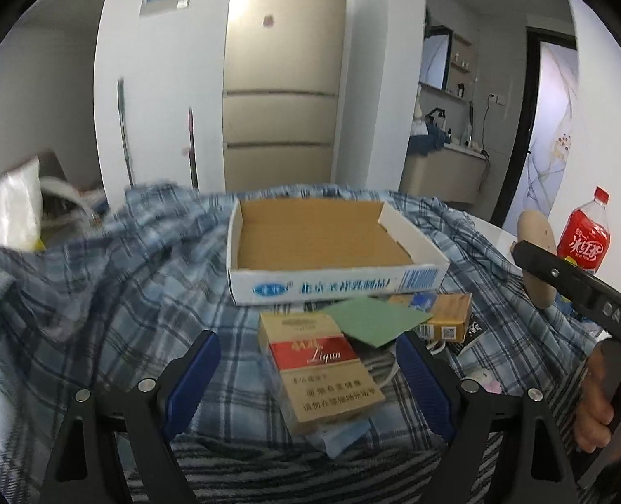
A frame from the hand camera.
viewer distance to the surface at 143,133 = 48.1 inches
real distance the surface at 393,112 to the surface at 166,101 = 52.5 inches
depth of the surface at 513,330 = 8.9 inches
